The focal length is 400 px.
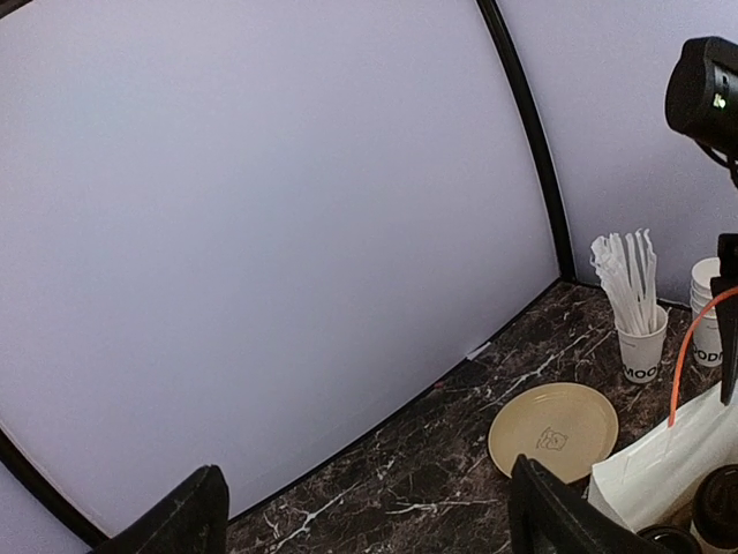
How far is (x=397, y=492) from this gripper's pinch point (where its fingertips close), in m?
0.545

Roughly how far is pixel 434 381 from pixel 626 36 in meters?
0.772

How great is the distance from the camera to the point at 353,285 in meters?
0.670

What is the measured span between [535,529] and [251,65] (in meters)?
0.634

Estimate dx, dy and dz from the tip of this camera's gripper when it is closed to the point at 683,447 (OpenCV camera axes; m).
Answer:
(0.243, 0.074, 0.118)

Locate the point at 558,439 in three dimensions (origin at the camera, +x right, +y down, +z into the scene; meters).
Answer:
(0.298, 0.240, 0.507)

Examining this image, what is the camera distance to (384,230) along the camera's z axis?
26.77 inches

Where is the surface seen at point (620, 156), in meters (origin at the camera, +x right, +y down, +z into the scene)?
(0.524, -0.244, 0.647)

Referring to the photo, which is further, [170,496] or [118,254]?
[118,254]

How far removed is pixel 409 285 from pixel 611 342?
0.403m

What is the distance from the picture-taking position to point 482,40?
2.330 ft

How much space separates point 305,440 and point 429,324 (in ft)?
1.054

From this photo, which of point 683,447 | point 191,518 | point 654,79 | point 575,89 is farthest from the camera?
point 575,89

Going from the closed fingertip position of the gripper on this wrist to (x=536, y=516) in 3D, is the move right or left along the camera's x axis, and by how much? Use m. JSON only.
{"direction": "right", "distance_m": 0.039}

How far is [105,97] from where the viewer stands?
1.465ft

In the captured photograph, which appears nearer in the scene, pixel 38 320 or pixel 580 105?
pixel 38 320

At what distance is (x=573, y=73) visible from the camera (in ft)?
2.102

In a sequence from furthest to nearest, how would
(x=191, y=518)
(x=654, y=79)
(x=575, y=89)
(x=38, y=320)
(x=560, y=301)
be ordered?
1. (x=560, y=301)
2. (x=575, y=89)
3. (x=654, y=79)
4. (x=38, y=320)
5. (x=191, y=518)

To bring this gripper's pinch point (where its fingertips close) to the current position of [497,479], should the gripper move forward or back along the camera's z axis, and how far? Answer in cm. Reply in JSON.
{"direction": "forward", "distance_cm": 41.1}

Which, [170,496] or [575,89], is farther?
[575,89]

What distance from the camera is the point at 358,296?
2.223 ft

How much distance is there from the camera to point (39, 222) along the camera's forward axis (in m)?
0.435

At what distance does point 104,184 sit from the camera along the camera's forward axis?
0.471 meters

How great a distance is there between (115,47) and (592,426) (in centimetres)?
90.2

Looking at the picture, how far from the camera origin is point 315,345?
657 millimetres

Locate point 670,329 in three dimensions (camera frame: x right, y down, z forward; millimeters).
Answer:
(577, 95, 572)

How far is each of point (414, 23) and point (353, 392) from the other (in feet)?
2.303
